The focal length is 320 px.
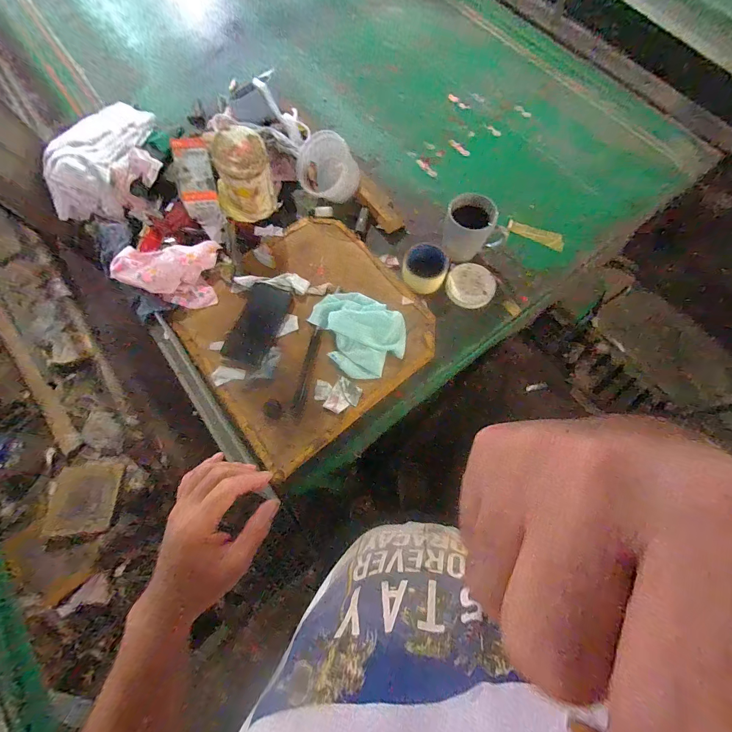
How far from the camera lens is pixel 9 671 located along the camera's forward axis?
491mm

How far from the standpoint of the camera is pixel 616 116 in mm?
837

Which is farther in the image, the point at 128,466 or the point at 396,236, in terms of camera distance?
the point at 128,466

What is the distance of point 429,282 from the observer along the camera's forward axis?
2.078 ft

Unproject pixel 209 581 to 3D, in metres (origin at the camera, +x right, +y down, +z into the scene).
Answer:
(-0.148, 0.204, 0.301)

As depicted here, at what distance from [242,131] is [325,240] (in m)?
0.23

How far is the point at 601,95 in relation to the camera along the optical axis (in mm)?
848

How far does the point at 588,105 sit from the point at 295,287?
0.93 meters

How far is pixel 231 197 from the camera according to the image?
64.0 centimetres

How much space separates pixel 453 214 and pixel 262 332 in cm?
41.2

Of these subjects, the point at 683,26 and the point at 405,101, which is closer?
the point at 405,101

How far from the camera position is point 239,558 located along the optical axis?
0.31 meters

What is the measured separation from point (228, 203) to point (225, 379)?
37.2cm

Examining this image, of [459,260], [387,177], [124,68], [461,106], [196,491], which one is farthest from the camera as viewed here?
[124,68]

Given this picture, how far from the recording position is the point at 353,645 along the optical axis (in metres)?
0.28

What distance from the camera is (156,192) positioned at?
0.69m

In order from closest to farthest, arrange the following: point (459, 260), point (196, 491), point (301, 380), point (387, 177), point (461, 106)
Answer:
point (196, 491) → point (301, 380) → point (459, 260) → point (387, 177) → point (461, 106)

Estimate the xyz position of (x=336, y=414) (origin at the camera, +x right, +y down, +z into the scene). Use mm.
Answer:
(-50, 82, 541)

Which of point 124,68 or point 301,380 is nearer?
point 301,380

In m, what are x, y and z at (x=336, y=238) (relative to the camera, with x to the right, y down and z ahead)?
(-0.061, -0.265, 0.661)

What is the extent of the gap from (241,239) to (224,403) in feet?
1.14

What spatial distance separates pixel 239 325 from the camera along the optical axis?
59.8cm

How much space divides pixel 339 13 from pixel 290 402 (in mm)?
1231
